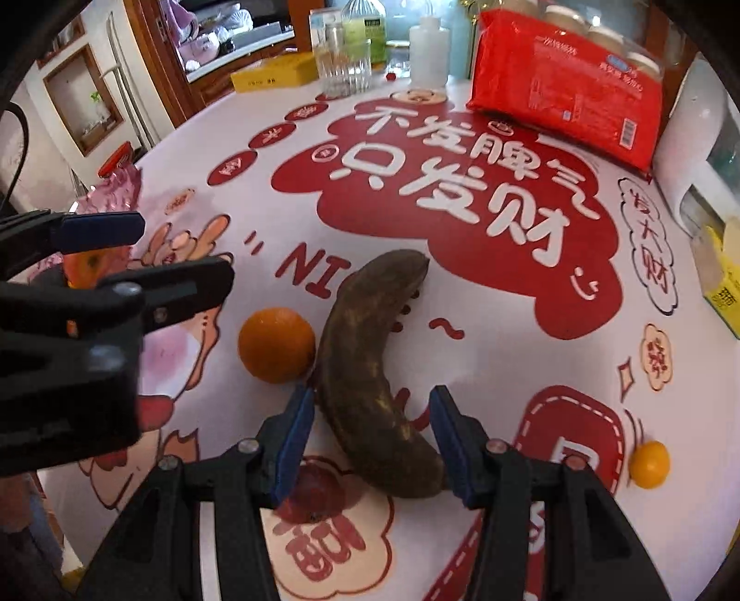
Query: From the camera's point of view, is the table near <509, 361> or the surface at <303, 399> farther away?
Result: table near <509, 361>
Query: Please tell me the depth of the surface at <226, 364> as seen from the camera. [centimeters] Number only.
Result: 15.6
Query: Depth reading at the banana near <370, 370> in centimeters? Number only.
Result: 12.3
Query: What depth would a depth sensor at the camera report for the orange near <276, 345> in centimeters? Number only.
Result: 12.5
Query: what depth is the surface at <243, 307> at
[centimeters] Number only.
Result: 17.2
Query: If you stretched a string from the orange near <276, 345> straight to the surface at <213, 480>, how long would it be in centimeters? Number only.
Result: 7.0
